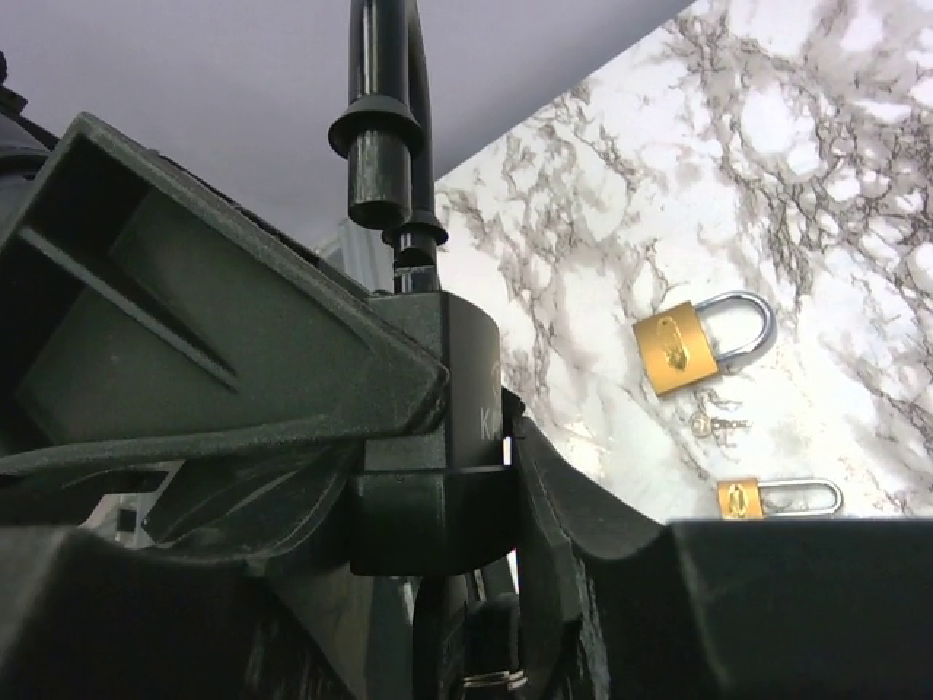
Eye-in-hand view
Judging from the image, the brass padlock at pixel [675, 349] is about 100 mm long.
